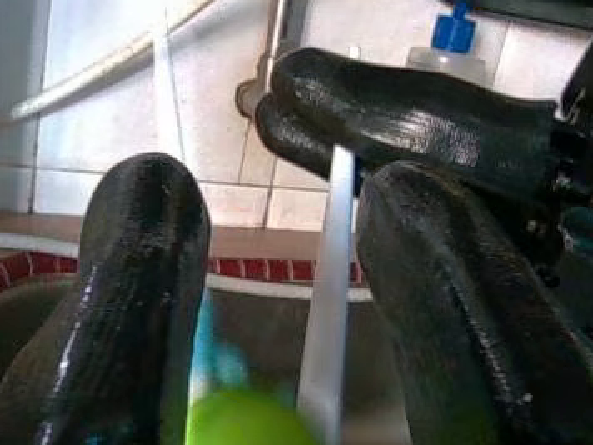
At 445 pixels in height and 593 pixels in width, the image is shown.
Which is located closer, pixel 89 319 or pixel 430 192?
pixel 89 319

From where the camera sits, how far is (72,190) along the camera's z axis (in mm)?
498

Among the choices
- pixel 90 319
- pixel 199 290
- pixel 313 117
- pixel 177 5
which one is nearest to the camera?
pixel 90 319

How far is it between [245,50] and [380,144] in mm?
377

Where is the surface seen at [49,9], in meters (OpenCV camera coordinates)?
(-0.173, -0.149, 0.452)

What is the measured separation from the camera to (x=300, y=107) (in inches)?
6.64

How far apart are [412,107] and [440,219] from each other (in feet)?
0.257

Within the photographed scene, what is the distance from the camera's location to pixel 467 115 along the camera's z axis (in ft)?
0.507

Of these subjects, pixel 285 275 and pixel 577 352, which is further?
pixel 285 275

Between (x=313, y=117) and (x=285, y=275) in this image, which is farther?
(x=285, y=275)

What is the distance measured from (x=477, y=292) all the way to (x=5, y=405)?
4.7 cm

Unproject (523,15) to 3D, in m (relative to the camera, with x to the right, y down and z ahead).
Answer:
(0.188, -0.172, 0.565)

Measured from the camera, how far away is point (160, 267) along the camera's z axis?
0.237 ft

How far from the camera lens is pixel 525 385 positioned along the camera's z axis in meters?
0.063

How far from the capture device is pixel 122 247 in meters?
0.074

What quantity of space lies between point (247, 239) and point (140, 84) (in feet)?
0.488

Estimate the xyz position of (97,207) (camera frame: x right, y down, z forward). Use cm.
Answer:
(-2.8, -0.2, 9.2)

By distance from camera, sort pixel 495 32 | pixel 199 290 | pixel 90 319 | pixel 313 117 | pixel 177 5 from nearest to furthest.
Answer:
pixel 90 319, pixel 199 290, pixel 313 117, pixel 177 5, pixel 495 32

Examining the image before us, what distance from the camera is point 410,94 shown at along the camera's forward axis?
0.160 metres

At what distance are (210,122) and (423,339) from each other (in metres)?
0.461

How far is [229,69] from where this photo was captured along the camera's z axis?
51.3 cm

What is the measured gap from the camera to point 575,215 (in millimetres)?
141

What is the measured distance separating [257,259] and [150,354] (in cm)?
44.7
